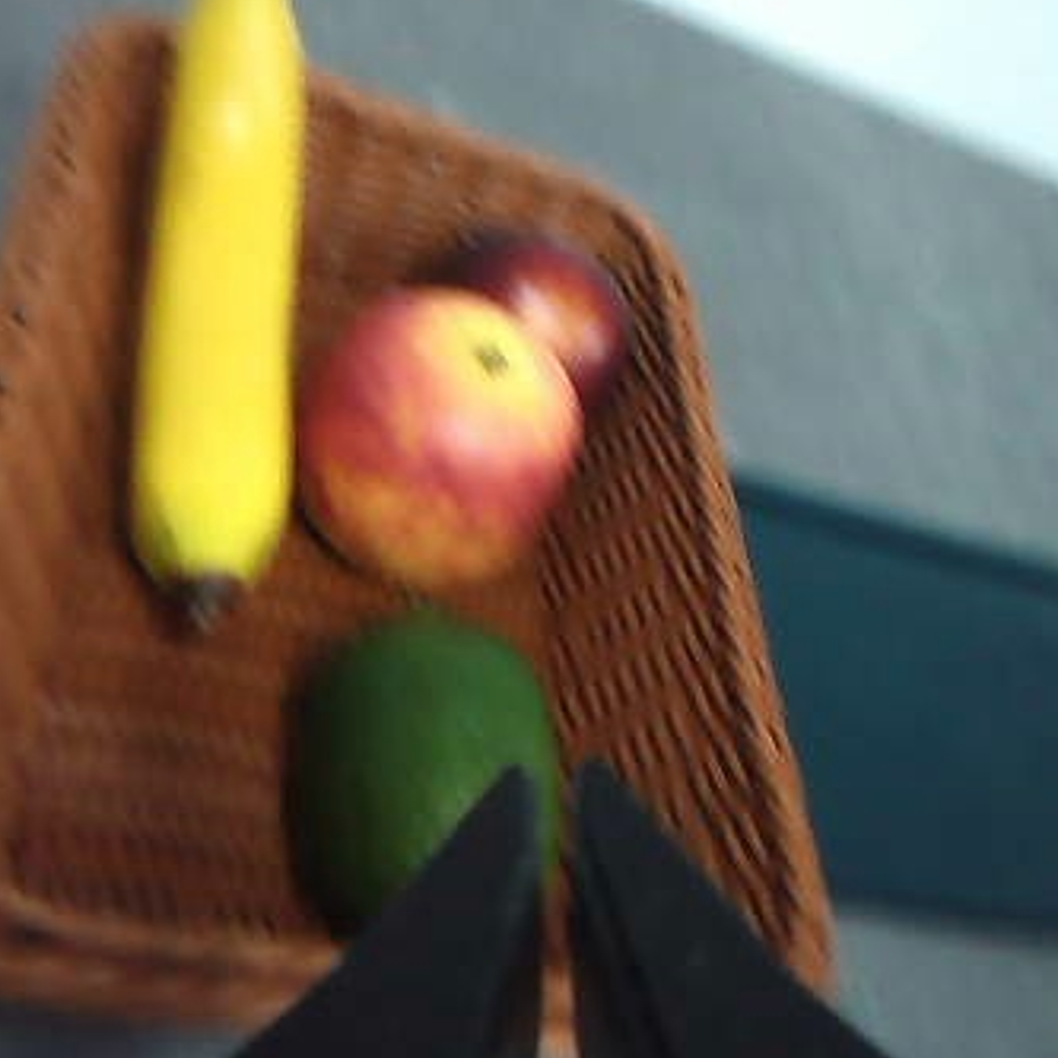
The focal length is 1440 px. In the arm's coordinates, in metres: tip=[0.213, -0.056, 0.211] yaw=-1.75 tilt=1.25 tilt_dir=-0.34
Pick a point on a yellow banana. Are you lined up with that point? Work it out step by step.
Yellow banana: pixel (223, 236)
Spot straight below the gripper: below the image
Offset right in the image ≈ -0.036 m
Offset up in the image ≈ 0.238 m
Image right, in the arm's axes = (cos(yaw), sin(yaw)) = (cos(-1.75), sin(-1.75)) = (-0.178, -0.984)
Image up, in the arm's axes = (-sin(yaw), cos(yaw)) = (0.984, -0.178)
Move = offset right × image right + offset up × image up = -0.036 × (-0.178, -0.984) + 0.238 × (0.984, -0.178) = (0.241, -0.007) m
Target = tip + move = (0.213, -0.056) + (0.241, -0.007) = (0.454, -0.063) m
Length of the move = √(0.241² + (-0.007)²) = 0.241 m
Lined up (within 0.02 m)? 0.241 ≥ 0.02, so no
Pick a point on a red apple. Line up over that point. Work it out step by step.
Red apple: pixel (443, 436)
Spot straight below the gripper: below the image
Offset right in the image ≈ 0.026 m
Offset up in the image ≈ 0.192 m
Image right, in the arm's axes = (cos(yaw), sin(yaw)) = (cos(-1.75), sin(-1.75)) = (-0.178, -0.984)
Image up, in the arm's axes = (-sin(yaw), cos(yaw)) = (0.984, -0.178)
Move = offset right × image right + offset up × image up = 0.026 × (-0.178, -0.984) + 0.192 × (0.984, -0.178) = (0.184, -0.060) m
Target = tip + move = (0.213, -0.056) + (0.184, -0.060) = (0.397, -0.116) m
Length of the move = √(0.184² + (-0.060)²) = 0.194 m
Lined up to begin with (within 0.02 m)? 0.194 ≥ 0.02, so no
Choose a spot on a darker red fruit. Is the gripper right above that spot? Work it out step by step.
Darker red fruit: pixel (551, 297)
Spot straight below the gripper: below the image
Offset right in the image ≈ 0.051 m
Offset up in the image ≈ 0.257 m
Image right, in the arm's axes = (cos(yaw), sin(yaw)) = (cos(-1.75), sin(-1.75)) = (-0.178, -0.984)
Image up, in the arm's axes = (-sin(yaw), cos(yaw)) = (0.984, -0.178)
Move = offset right × image right + offset up × image up = 0.051 × (-0.178, -0.984) + 0.257 × (0.984, -0.178) = (0.244, -0.096) m
Target = tip + move = (0.213, -0.056) + (0.244, -0.096) = (0.457, -0.152) m
Length of the move = √(0.244² + (-0.096)²) = 0.262 m
Lined up (within 0.02 m)? 0.262 ≥ 0.02, so no
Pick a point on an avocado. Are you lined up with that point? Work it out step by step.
Avocado: pixel (414, 754)
Spot straight below the gripper: below the image
Offset right in the image ≈ 0.032 m
Offset up in the image ≈ 0.109 m
Image right, in the arm's axes = (cos(yaw), sin(yaw)) = (cos(-1.75), sin(-1.75)) = (-0.178, -0.984)
Image up, in the arm's axes = (-sin(yaw), cos(yaw)) = (0.984, -0.178)
Move = offset right × image right + offset up × image up = 0.032 × (-0.178, -0.984) + 0.109 × (0.984, -0.178) = (0.102, -0.051) m
Target = tip + move = (0.213, -0.056) + (0.102, -0.051) = (0.315, -0.107) m
Length of the move = √(0.102² + (-0.051)²) = 0.114 m
Lined up (within 0.02 m)? 0.114 ≥ 0.02, so no
